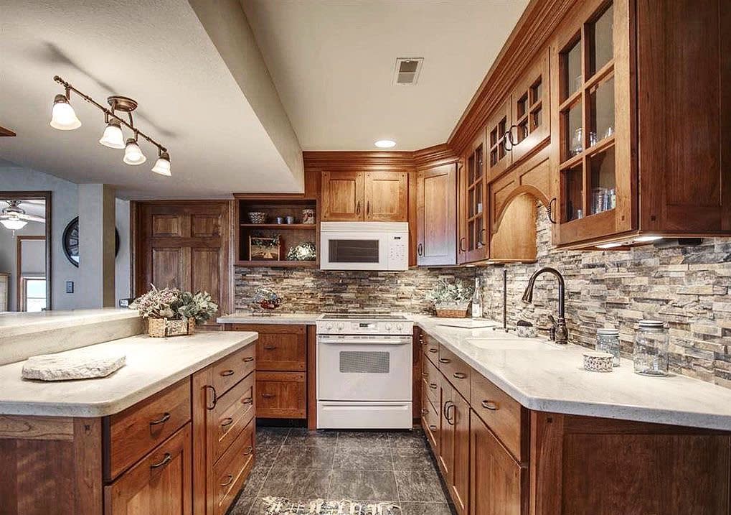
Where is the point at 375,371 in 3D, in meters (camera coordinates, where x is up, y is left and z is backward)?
(-0.93, -0.08, -3.55)

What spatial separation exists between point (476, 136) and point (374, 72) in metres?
1.04

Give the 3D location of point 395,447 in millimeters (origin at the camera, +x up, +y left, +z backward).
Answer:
(-1408, -224, -3252)

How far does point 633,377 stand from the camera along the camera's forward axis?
4.78 feet

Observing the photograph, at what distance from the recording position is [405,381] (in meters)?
3.56

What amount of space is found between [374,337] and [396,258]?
0.78 metres

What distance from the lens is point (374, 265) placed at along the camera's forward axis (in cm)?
393

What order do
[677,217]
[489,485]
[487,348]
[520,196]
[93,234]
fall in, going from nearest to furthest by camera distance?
[677,217]
[489,485]
[487,348]
[520,196]
[93,234]

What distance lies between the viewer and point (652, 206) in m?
1.18

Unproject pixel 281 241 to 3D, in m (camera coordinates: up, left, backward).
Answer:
(0.16, 0.83, -4.35)

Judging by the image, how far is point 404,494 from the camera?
2521mm

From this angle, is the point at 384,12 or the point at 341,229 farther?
the point at 341,229

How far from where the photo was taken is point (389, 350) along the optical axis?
11.6 feet

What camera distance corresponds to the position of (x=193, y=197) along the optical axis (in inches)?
169

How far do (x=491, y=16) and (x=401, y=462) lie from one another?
8.80 feet

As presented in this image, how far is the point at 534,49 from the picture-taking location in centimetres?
192

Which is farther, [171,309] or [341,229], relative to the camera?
[341,229]

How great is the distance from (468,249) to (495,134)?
97cm

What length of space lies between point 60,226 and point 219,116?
3.31 meters

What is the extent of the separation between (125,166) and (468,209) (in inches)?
101

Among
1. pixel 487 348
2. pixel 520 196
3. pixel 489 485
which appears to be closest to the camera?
pixel 489 485

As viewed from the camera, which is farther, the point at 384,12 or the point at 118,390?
the point at 384,12

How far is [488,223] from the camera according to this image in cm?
279
